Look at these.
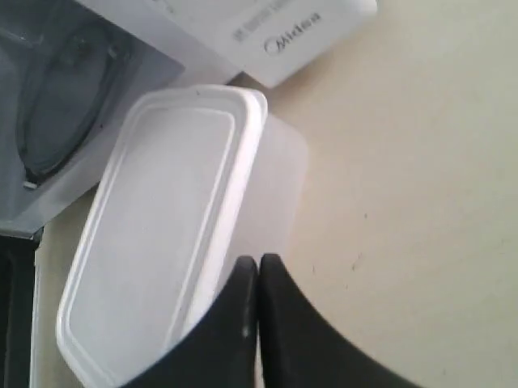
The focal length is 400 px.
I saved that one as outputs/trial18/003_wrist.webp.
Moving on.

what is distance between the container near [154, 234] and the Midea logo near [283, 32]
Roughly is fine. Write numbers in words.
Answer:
one hundred thirty-three millimetres
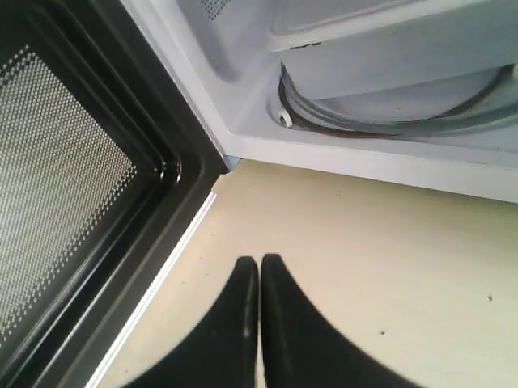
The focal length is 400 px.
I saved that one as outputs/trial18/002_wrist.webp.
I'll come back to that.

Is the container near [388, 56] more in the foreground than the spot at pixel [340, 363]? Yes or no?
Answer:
no
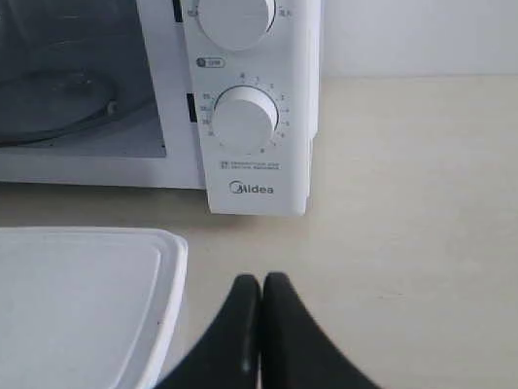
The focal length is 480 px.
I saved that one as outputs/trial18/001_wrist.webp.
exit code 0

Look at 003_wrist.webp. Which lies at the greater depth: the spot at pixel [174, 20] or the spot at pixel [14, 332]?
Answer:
the spot at pixel [14, 332]
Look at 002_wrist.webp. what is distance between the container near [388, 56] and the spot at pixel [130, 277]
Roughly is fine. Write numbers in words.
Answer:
two hundred thirty-six millimetres
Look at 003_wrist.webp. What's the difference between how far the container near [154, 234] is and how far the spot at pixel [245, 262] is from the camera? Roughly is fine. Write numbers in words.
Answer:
one hundred fifteen millimetres
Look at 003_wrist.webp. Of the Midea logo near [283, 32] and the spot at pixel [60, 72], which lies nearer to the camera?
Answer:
the Midea logo near [283, 32]
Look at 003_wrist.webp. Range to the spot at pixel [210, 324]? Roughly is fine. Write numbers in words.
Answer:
eighty millimetres
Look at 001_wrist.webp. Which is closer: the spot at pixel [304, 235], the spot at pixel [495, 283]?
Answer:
the spot at pixel [495, 283]
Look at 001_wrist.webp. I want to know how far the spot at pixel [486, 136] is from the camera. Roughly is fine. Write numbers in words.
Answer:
five hundred eleven millimetres
